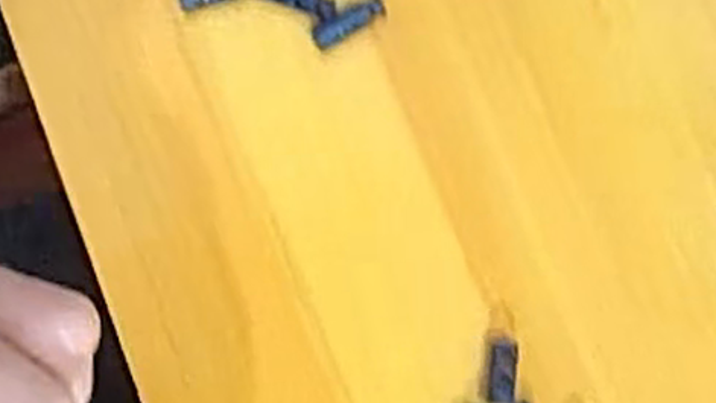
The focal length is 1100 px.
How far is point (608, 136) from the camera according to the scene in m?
0.332

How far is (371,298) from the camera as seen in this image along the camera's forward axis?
31.2 cm

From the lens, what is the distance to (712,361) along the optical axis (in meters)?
0.310

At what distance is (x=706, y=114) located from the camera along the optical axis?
332 mm

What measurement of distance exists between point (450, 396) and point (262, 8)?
0.423 feet

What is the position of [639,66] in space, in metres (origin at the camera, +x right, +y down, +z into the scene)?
(0.086, -0.041, 0.337)

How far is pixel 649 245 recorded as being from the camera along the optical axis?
321 mm

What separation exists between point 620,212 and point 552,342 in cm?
4.6

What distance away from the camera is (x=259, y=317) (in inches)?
12.16

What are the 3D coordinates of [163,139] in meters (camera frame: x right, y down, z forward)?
(-0.058, -0.018, 0.329)

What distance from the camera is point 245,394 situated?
0.991 feet

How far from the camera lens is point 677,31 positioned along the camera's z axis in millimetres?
338

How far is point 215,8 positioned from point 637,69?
130mm

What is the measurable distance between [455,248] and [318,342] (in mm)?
49

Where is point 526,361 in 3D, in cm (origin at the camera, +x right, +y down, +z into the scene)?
(4.8, 4.5, 30.9)

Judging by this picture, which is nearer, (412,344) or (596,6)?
(412,344)

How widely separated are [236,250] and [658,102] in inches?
5.33

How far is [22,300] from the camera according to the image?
8.37 inches

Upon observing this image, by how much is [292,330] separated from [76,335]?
99mm
